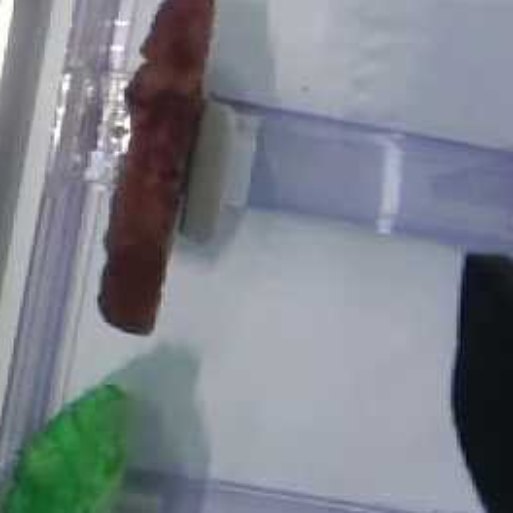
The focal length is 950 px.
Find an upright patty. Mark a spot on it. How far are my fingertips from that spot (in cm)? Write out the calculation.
Where the fingertips would meet: pixel (221, 316), depth ≈ 12.2 cm
Upright patty: pixel (152, 191), depth ≈ 21.2 cm
Forward = object depth - fingertip depth = 21.2 - 12.2 = 9.0 cm
Right of the fingertips ≈ -1.6 cm
Down from the fingertips ≈ -1.0 cm
Straight-line distance = √(forward² + right² + down²) = √(9.0² + (-1.6)² + (-1.0)²) = 9.2 cm
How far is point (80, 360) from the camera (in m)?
0.314
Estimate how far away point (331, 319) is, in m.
0.312
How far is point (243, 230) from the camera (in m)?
0.309
